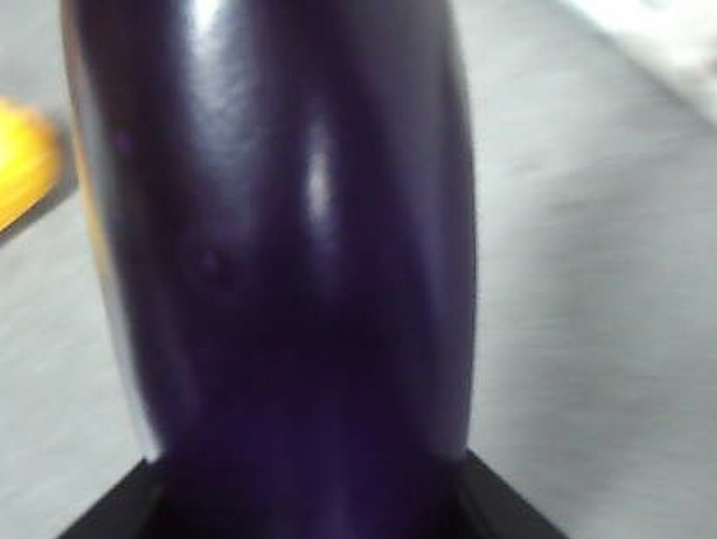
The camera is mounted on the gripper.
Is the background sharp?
No, the background looks blurry.
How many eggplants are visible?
Just one
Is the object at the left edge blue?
No, the object at the left edge is yellow-orange.
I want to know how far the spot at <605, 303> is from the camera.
12.7 in.
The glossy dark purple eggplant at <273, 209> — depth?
2.8 in.
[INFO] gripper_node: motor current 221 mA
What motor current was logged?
The logged motor current was 221 mA.
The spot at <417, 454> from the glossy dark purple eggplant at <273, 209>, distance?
1.4 in.
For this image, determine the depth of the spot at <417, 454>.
3.5 in.
